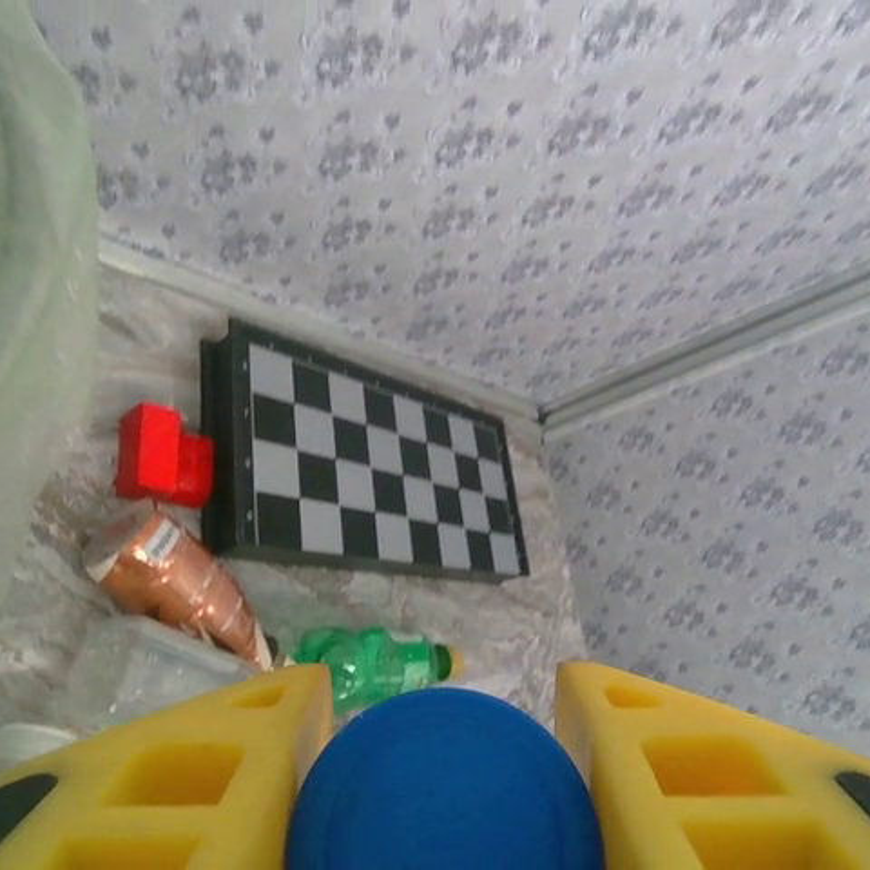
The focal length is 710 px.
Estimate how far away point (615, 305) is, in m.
0.783
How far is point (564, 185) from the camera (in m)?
0.585
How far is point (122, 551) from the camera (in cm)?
40.4
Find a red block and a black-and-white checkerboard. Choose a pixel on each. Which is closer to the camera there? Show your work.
Red block: at (164, 463), depth ≈ 47.4 cm
Black-and-white checkerboard: at (357, 470), depth ≈ 59.7 cm
Comparison: 47.4 < 59.7
Closer to the camera: red block
